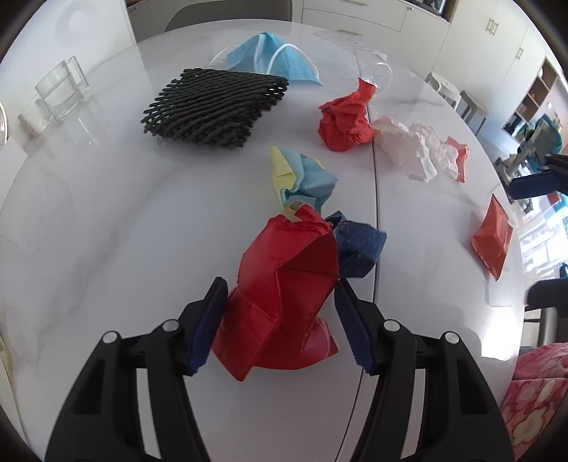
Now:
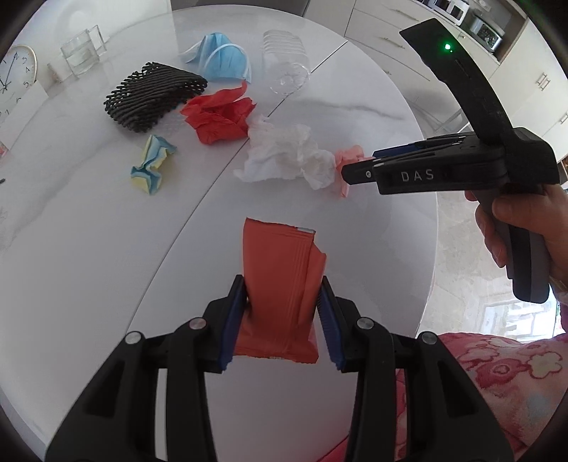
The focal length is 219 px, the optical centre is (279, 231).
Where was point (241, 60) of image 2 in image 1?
[307, 62]
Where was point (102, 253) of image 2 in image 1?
hidden
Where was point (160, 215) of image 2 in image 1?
hidden
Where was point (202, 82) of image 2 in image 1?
[285, 84]
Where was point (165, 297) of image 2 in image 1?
hidden
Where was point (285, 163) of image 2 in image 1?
[433, 161]
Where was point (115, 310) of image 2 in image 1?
[332, 395]
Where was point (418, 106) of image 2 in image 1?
hidden
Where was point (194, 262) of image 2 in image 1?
[410, 283]
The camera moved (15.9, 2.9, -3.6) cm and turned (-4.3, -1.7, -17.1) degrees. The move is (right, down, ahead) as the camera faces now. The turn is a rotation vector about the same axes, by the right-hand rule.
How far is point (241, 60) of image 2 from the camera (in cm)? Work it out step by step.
Match in image 1: (307, 62)
Lens distortion: too large to triangulate
Depth by eye ≈ 23.7 cm
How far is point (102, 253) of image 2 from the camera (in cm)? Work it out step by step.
Match in image 1: hidden, so can't triangulate
Depth by eye ≈ 16.5 cm
